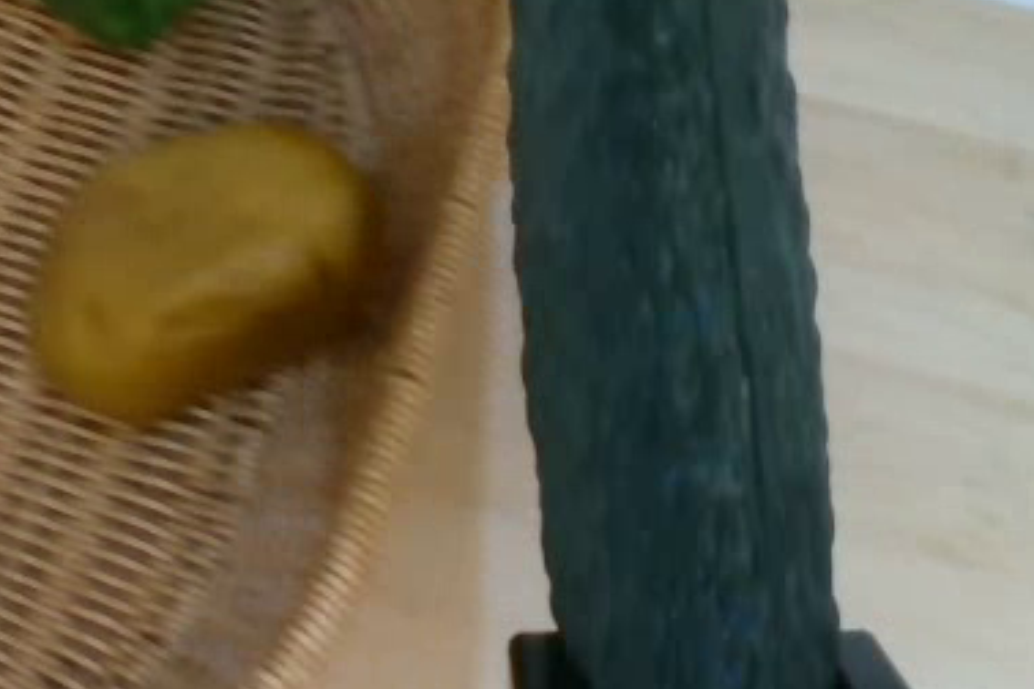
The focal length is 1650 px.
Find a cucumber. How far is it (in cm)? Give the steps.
Position in the image: (660, 252)
Edges: (529, 397), (818, 374)
Apparent span = sqrt((818 - 529)**2 + (397 - 374)**2) = 290 px
Actual span ~ 3.0 cm
Depth = focal length * actual span / apparent span = 1650 * 3.0 / 290 = 17.1 cm
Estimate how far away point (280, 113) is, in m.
0.462
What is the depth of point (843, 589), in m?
0.412
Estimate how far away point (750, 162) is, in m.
0.167
